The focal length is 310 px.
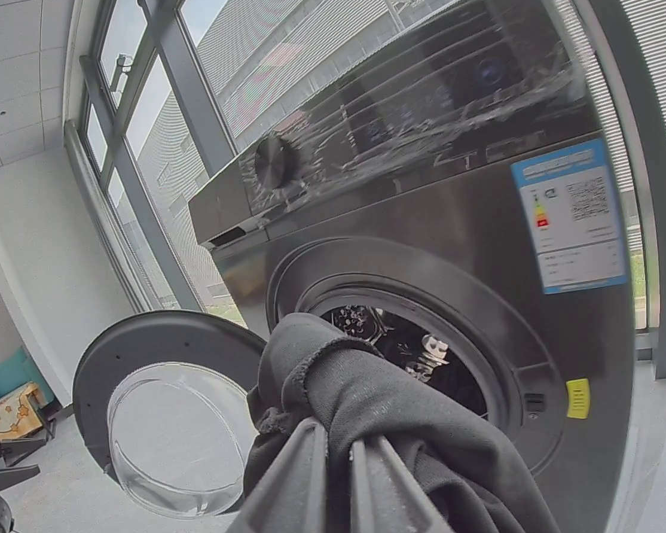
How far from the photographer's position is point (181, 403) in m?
0.466

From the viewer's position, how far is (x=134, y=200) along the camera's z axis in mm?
2401

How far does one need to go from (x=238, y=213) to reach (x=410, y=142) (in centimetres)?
27.7

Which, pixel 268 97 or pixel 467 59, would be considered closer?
pixel 467 59

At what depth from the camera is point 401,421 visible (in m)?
0.085

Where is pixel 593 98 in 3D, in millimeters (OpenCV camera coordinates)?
(171, -108, 148)

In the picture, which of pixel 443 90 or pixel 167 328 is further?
pixel 167 328

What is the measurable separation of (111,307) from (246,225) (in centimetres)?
373.8

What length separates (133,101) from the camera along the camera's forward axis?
1.886 metres

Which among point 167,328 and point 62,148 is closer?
point 167,328

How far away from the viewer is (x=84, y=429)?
45.6cm

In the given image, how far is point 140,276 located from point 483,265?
3.914 meters

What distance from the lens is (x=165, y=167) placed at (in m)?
1.991

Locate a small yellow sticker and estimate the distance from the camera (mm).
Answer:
[576, 398], 241 mm

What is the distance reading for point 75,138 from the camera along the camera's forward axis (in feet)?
9.599

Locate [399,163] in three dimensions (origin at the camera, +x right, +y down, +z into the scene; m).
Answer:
(0.056, -0.087, 0.250)

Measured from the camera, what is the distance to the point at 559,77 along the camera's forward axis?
149 mm

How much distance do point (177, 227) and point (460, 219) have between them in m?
2.447
